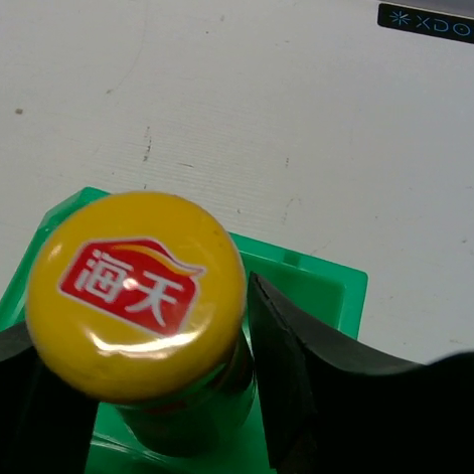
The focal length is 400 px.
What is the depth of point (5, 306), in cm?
21.0
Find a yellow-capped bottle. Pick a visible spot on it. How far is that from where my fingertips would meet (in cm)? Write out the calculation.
Where the fingertips would meet: pixel (181, 283), depth ~ 14.9 cm
Yellow-capped bottle: pixel (136, 301), depth ~ 7.3 cm
Ahead = object depth - fingertip depth = 7.3 - 14.9 = -7.6 cm
Right of the fingertips ~ -0.5 cm
Down from the fingertips ~ -0.5 cm
Distance = sqrt(ahead**2 + right**2 + down**2) = sqrt((-7.6)**2 + (-0.5)**2 + (-0.5)**2) = 7.6 cm
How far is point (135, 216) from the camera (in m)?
0.084
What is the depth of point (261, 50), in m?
0.344
